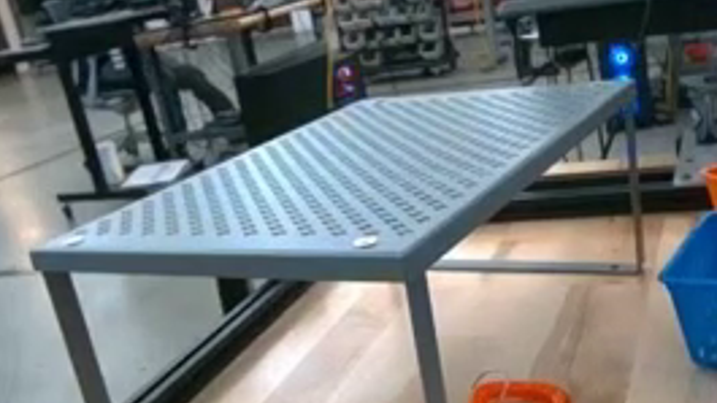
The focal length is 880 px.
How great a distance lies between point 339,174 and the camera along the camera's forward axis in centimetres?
47.9

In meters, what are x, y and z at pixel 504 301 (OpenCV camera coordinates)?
(0.104, 0.071, 0.614)

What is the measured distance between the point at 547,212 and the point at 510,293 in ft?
0.563

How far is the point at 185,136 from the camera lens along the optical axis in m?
4.819

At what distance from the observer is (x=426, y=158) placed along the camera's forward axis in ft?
1.563

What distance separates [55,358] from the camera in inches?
115.52

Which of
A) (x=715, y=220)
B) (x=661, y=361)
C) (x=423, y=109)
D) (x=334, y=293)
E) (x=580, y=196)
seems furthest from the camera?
(x=580, y=196)

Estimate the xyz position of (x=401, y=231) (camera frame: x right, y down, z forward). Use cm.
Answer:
(1.8, 1.3, 35.9)

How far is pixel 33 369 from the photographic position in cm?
289.3

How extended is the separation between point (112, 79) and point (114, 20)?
533 millimetres

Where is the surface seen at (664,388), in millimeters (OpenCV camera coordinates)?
(166, 100, 454)

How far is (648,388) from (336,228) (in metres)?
0.203

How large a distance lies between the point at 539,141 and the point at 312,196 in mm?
123

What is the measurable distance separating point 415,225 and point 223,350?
27.6 centimetres

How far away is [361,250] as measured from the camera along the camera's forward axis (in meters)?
0.346

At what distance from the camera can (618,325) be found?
0.539 meters

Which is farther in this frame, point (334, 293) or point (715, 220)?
point (334, 293)

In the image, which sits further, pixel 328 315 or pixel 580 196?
pixel 580 196

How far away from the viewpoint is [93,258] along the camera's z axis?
1.391 ft

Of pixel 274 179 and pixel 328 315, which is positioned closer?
pixel 274 179

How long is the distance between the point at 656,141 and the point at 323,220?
0.599 metres

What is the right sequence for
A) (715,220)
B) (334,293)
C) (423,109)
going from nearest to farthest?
(715,220), (423,109), (334,293)

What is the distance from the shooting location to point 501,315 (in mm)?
589
